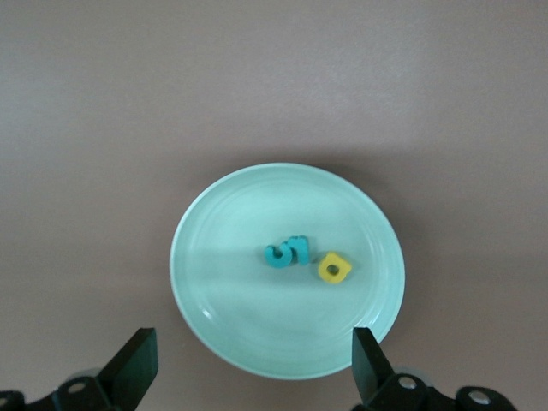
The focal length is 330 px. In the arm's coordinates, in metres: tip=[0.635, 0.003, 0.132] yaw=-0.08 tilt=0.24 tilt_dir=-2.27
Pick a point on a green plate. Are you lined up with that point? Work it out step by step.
Green plate: at (280, 323)
Where the gripper would land: (285, 238)
Error right in the picture ≈ -0.005 m
Error up in the picture ≈ -0.084 m
Picture right, in the arm's axes = (cos(yaw), sin(yaw)) = (cos(-0.08), sin(-0.08)) = (0.997, -0.080)
Picture up, in the arm's axes = (-sin(yaw), cos(yaw)) = (0.080, 0.997)
Move = error right × picture right + error up × picture up = -0.005 × (0.997, -0.080) + (-0.084) × (0.080, 0.997) = (-0.012, -0.083) m
New position = tip + move = (0.635, 0.003) + (-0.012, -0.083) = (0.623, -0.080) m
Length of the move = √((-0.012)² + (-0.083)²) = 0.084 m
Lined up (within 0.02 m)? 0.084 ≥ 0.02, so no
